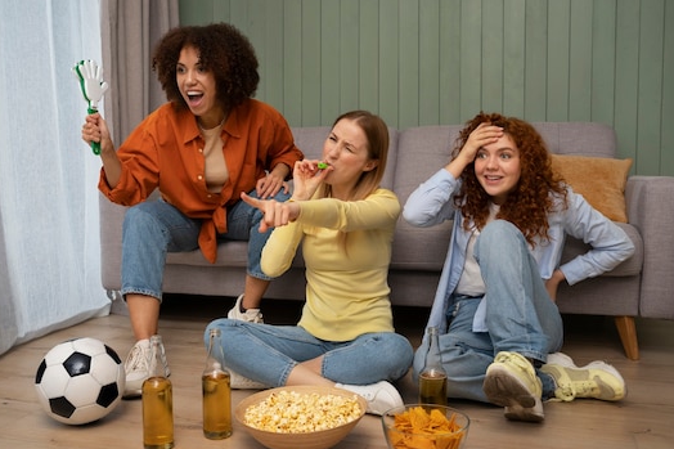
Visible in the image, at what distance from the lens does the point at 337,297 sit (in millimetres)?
1803

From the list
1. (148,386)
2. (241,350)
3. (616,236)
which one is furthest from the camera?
(616,236)

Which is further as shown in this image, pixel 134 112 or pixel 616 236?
pixel 134 112

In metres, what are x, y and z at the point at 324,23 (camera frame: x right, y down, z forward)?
(-0.06, -1.01, 3.42)

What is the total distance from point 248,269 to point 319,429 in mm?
946

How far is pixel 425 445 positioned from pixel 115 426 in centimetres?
76

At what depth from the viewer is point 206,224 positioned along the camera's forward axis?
7.68 feet

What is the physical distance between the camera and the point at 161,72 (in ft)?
7.33

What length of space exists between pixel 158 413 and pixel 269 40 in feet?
8.04

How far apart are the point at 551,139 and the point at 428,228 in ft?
2.96

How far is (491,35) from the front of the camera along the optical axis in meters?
3.21

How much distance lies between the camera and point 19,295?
2.50 m

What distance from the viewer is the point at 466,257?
193 cm

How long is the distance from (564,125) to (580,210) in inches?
40.4

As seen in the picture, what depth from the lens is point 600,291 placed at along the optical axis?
220 centimetres

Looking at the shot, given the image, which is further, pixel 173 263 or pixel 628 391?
pixel 173 263

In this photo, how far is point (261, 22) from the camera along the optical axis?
3.50 m

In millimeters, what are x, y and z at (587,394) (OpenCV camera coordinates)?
(647, 439, 1745)

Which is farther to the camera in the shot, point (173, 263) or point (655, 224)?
point (173, 263)

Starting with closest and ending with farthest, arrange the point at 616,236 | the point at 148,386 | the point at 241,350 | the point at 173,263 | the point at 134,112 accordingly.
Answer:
the point at 148,386, the point at 241,350, the point at 616,236, the point at 173,263, the point at 134,112

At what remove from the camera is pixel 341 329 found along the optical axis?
5.90 feet

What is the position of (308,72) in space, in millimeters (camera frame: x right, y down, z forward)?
(-147, -774, 3464)

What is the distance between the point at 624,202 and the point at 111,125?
82.2 inches
